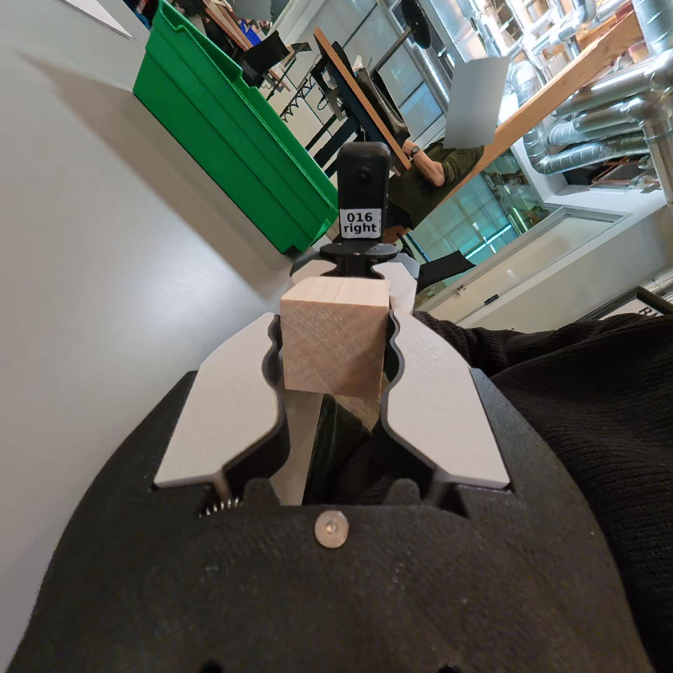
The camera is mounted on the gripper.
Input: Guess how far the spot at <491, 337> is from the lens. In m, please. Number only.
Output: 0.420
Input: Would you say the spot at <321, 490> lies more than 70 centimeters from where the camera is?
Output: No
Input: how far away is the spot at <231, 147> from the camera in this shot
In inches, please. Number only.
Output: 14.2
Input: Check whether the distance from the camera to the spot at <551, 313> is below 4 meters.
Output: Yes
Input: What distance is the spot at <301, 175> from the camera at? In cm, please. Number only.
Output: 36.2
